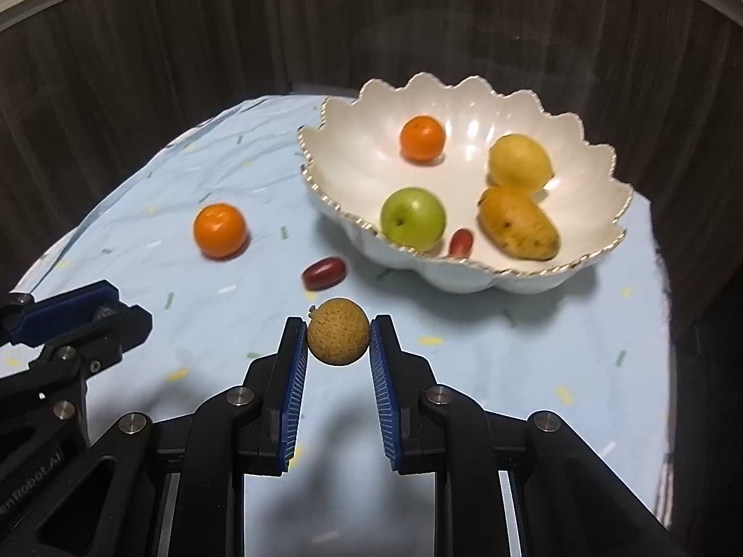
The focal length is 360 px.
Q: Which side of centre would the light blue cloth at (583, 350) appear on in a copy of this photo wrongly mirrored left-to-right once, right or left?
(a) left (b) right
A: (a) left
Q: Should the photographer's focus distance for the dark red oval fruit at (330, 272) be set farther or nearer compared with that for the tan rough-skinned round fruit at (339, 329)?
(a) farther (b) nearer
A: (a) farther
